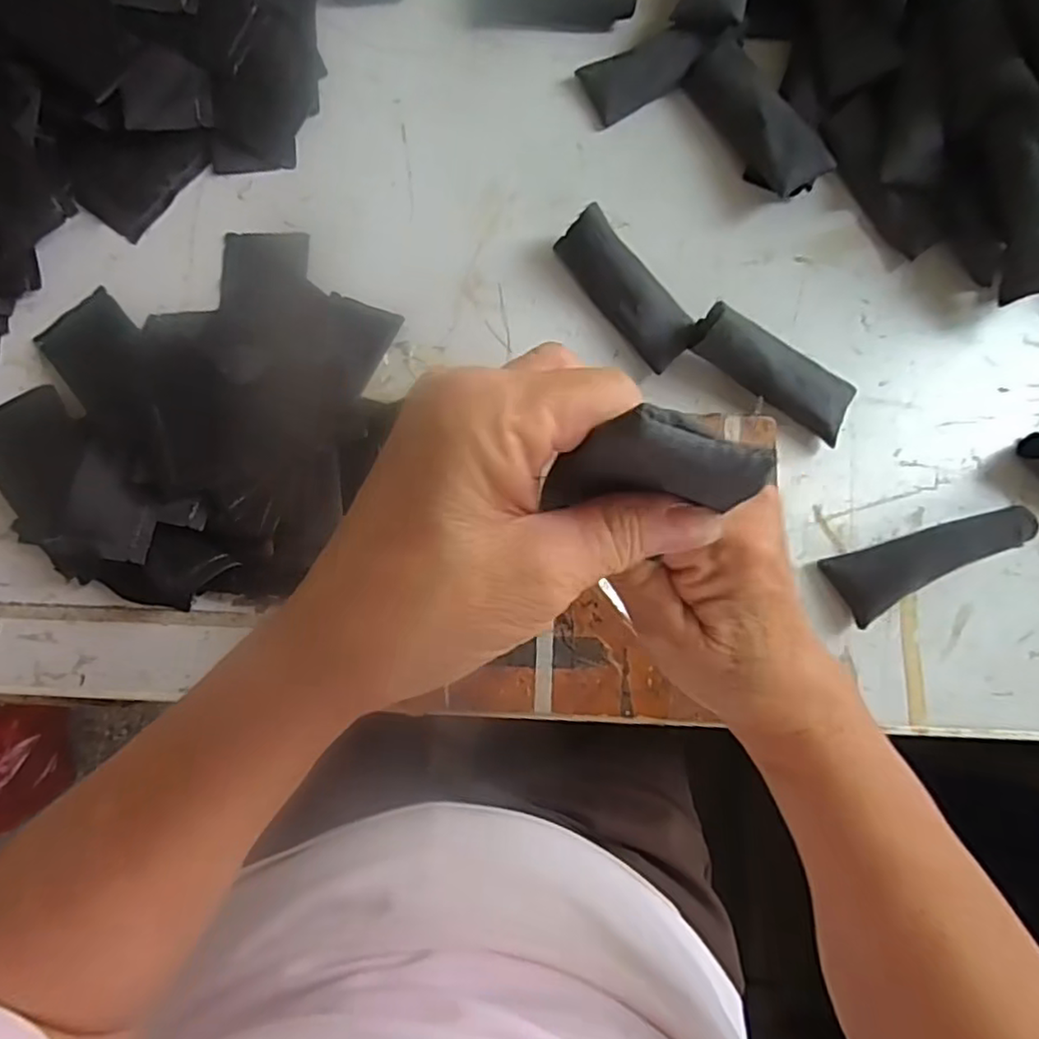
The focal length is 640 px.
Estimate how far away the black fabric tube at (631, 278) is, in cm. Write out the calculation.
Opposite edges: (570, 225), (678, 356)
True size ~ 10.4 cm
Apparent size = sqrt((678 - 570)**2 + (356 - 225)**2) = 170 px
Distance = focal length * true size / apparent size = 640 * 10.4 / 170 = 39.2 cm
